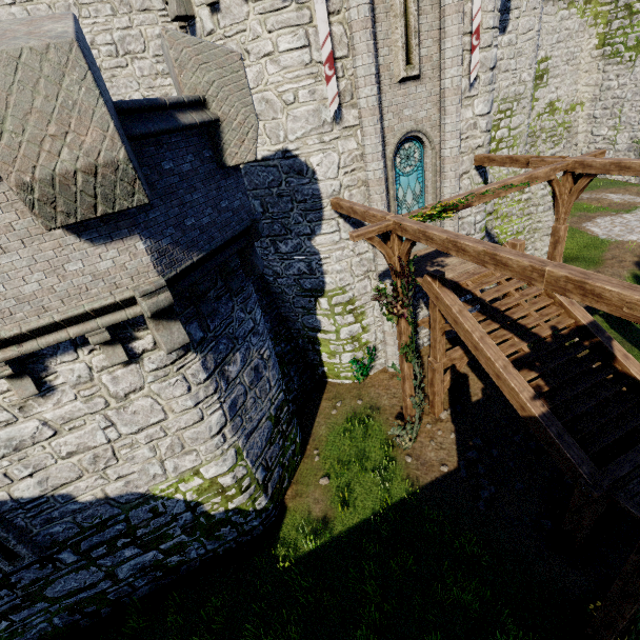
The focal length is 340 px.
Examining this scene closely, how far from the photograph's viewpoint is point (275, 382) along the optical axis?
10113mm

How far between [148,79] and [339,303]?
9503 millimetres

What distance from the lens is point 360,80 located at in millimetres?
9221

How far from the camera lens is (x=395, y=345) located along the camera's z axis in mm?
14026

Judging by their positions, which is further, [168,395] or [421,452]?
[421,452]

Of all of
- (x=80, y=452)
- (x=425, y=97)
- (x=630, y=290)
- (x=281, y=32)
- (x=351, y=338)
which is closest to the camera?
(x=630, y=290)

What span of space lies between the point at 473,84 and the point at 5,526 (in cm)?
1701

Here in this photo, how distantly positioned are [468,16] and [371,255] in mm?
7548

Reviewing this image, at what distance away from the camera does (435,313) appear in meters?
10.3

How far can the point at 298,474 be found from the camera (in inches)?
458

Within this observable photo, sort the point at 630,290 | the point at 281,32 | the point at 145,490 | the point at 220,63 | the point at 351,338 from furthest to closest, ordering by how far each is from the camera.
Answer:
the point at 351,338, the point at 281,32, the point at 145,490, the point at 220,63, the point at 630,290

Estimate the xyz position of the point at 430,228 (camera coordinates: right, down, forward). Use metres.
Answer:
(2.24, -1.86, 6.89)

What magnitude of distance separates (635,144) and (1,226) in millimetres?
37175

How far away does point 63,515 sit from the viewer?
7276 millimetres

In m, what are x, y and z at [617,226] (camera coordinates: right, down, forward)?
(17.80, -5.57, 20.39)

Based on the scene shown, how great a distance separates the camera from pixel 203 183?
20.9 ft

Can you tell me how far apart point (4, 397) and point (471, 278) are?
36.8 feet

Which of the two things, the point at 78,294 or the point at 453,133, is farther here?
the point at 453,133

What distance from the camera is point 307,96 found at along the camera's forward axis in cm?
927

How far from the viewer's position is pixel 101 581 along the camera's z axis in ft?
28.0

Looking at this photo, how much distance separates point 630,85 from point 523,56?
17464mm

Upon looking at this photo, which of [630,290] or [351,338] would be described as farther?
[351,338]

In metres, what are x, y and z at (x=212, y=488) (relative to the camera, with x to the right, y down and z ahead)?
(-2.77, 4.34, 8.66)
